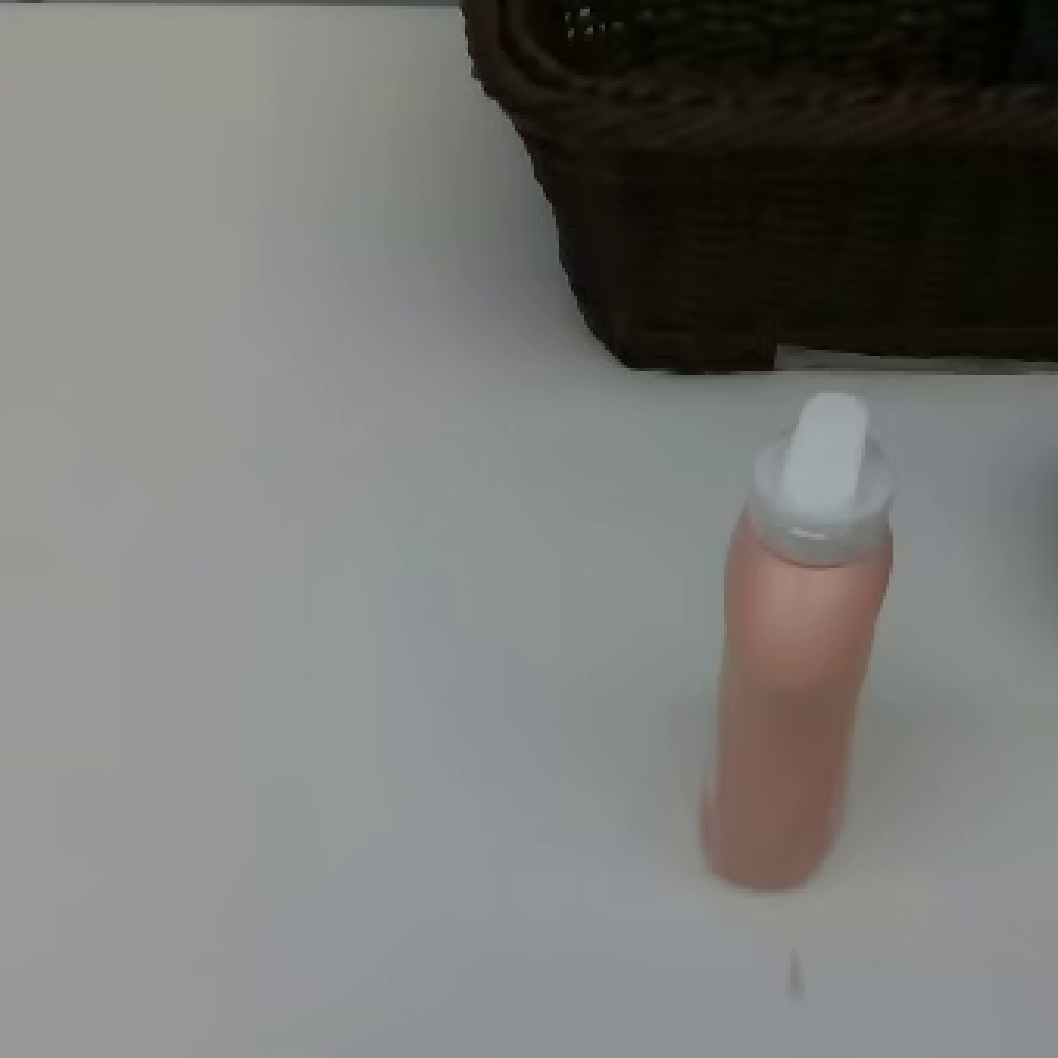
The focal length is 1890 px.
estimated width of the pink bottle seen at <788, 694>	2.9 cm
